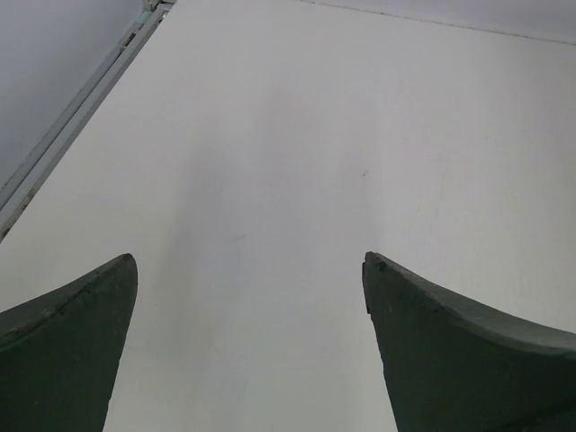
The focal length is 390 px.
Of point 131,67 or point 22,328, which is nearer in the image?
point 22,328

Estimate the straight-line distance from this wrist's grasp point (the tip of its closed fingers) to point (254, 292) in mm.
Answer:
114

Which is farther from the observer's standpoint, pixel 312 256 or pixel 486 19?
pixel 486 19

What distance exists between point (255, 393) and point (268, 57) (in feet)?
1.064

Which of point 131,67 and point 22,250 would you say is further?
point 131,67

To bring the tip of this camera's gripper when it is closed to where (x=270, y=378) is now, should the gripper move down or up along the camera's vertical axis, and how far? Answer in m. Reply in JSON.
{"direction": "down", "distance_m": 0.077}

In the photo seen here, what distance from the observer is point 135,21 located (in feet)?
1.486

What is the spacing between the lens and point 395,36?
443mm

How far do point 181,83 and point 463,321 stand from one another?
1.153 ft

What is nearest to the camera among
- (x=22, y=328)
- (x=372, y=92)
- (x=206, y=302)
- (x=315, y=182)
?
(x=22, y=328)

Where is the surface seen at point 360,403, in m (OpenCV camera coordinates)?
(0.041, 0.108, 0.225)

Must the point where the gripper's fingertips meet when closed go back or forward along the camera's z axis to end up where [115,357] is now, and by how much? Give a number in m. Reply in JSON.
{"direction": "back", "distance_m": 0.029}

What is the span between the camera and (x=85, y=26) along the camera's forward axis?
380 millimetres

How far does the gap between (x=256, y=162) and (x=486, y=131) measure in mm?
211

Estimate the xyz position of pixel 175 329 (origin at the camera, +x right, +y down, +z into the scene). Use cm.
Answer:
(-7.1, 7.1, 23.6)

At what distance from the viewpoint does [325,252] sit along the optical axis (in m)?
0.280

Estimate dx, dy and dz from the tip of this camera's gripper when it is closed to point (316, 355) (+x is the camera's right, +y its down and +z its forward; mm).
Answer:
(32, 67, 89)

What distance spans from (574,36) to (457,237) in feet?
1.072

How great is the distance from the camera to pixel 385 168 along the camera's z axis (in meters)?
0.330

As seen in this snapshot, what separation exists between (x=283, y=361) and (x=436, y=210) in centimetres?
16.8

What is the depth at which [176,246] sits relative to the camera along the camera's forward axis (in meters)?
0.270

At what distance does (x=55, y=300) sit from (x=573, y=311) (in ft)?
1.005

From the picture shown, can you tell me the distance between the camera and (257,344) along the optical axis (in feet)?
0.780

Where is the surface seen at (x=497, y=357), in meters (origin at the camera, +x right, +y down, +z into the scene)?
(0.037, 0.025, 0.072)

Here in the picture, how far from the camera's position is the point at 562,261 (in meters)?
0.292

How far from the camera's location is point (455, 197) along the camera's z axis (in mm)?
319

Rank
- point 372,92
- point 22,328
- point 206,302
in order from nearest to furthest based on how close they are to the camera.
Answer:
point 22,328
point 206,302
point 372,92
